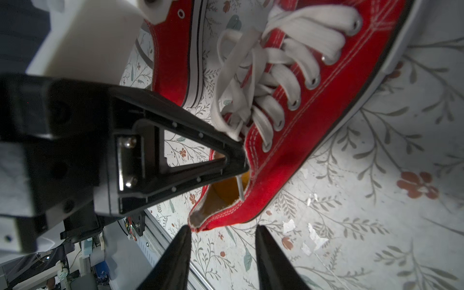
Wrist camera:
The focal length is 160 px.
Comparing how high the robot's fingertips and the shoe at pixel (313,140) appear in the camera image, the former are lower.
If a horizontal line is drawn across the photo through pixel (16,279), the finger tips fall above it.
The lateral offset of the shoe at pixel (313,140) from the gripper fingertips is 62 millimetres to the right.
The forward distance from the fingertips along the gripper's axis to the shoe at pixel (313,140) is 42 millimetres.
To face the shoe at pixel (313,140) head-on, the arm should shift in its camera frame up.
